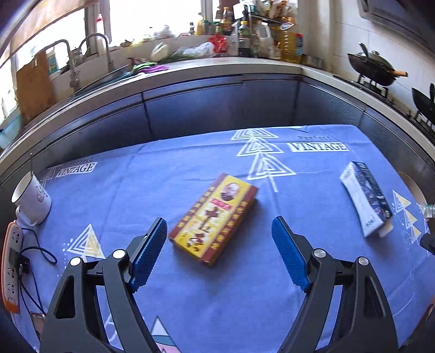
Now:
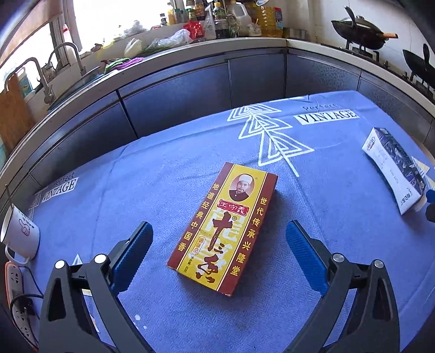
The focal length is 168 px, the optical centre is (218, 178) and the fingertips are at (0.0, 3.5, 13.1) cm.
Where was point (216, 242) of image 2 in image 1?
[205, 225]
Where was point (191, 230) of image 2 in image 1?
[189, 215]
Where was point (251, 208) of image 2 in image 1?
[233, 206]
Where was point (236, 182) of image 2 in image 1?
[227, 187]
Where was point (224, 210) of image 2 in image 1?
[215, 205]
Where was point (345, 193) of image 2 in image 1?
[315, 211]
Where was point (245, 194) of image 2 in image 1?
[231, 196]
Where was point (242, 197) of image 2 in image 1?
[229, 198]
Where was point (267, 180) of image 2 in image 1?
[250, 190]
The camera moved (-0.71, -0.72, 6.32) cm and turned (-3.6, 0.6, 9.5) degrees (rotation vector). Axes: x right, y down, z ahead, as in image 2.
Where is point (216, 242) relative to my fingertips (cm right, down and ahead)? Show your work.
Match in image 1: (205, 225)
Lens distortion: small
With the camera's turn undone = (205, 225) rotated by (3.6, -0.6, -9.5) degrees = (210, 215)
Shift in y = 215 - 242 = -27 px
Pixels from centre = 215 - 178 = 37 px
Depth = (focal length * move down - pixels from centre * move ahead) / shift = (168 * (-0.72) - 37 * 6.32) / (-27) = (-120.96 - 233.84) / (-27) = -354.8 / (-27) = 13.1 cm
Right of the camera ~ -0.1 cm
Down from the camera ~ 5.3 cm
Offset = (right, down, depth) - fingertips = (-0.1, 5.3, 13.1) - (0.0, 3.5, 13.1) = (-0.1, 1.8, 0.0) cm
Between the fingers? no
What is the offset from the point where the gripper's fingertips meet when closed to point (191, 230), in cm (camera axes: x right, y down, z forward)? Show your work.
Match in image 1: (189, 215)
Lens distortion: too large to triangulate
Estimated depth ~ 13.7 cm
Right of the camera ~ -2.3 cm
Down from the camera ~ 4.5 cm
Offset = (right, down, depth) - fingertips = (-2.3, 4.5, 13.7) - (0.0, 3.5, 13.1) = (-2.3, 1.0, 0.6) cm
Between the fingers? maybe
